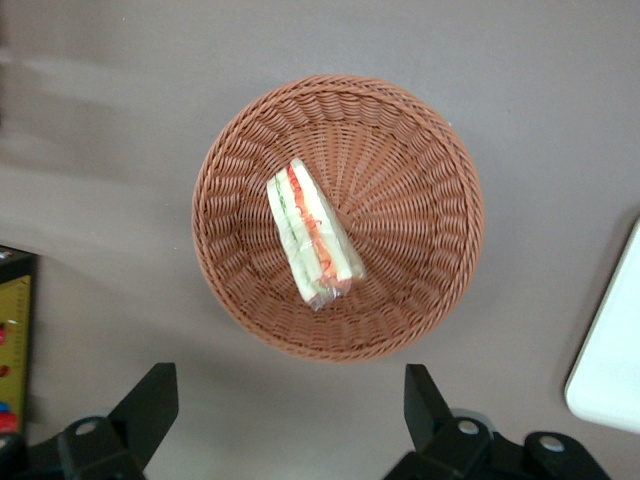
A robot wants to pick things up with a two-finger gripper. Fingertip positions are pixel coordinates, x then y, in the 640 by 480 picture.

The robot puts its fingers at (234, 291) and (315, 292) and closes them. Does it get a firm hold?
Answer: No

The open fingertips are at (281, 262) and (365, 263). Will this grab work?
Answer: Yes

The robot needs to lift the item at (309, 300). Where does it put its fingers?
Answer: [[281, 269], [348, 226]]

